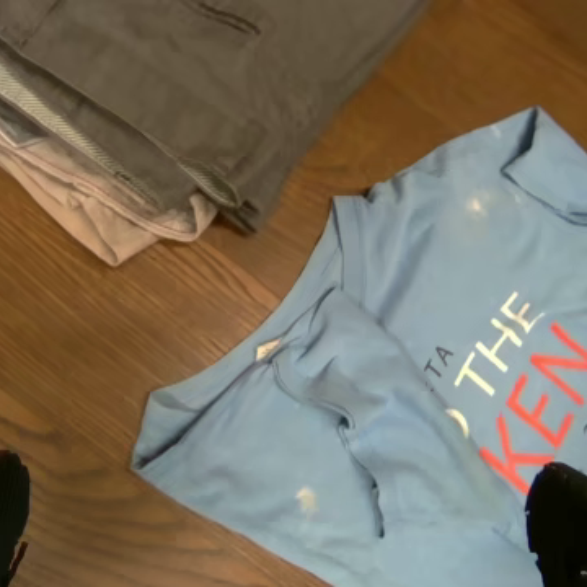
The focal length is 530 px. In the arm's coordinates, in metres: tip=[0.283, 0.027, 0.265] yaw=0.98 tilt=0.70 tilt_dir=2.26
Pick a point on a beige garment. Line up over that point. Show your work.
Beige garment: pixel (90, 204)
Where the gripper would land: (184, 429)
Gap right in the picture ≈ -0.069 m
Gap up in the picture ≈ 0.144 m
Picture right, in the arm's axes = (cos(yaw), sin(yaw)) = (cos(0.98), sin(0.98)) = (0.557, 0.830)
Picture up, in the arm's axes = (-sin(yaw), cos(yaw)) = (-0.830, 0.557)
Move = gap right · picture right + gap up · picture up = -0.069 · (0.557, 0.830) + 0.144 · (-0.830, 0.557) = (-0.158, 0.023) m
New position = tip + move = (0.283, 0.027) + (-0.158, 0.023) = (0.125, 0.050) m
Distance to move = √((-0.158)² + 0.023²) = 0.160 m
Lined up to begin with (within 0.02 m)? 0.160 ≥ 0.02, so no
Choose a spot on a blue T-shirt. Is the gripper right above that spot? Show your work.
Blue T-shirt: pixel (481, 348)
Where the gripper would land: (184, 429)
Gap right in the picture ≈ 0.227 m
Gap up in the picture ≈ 0.062 m
Picture right, in the arm's axes = (cos(yaw), sin(yaw)) = (cos(0.98), sin(0.98)) = (0.557, 0.830)
Picture up, in the arm's axes = (-sin(yaw), cos(yaw)) = (-0.830, 0.557)
Move = gap right · picture right + gap up · picture up = 0.227 · (0.557, 0.830) + 0.062 · (-0.830, 0.557) = (0.075, 0.223) m
New position = tip + move = (0.283, 0.027) + (0.075, 0.223) = (0.358, 0.250) m
Distance to move = √(0.075² + 0.223²) = 0.235 m
Lined up (within 0.02 m)? 0.235 ≥ 0.02, so no
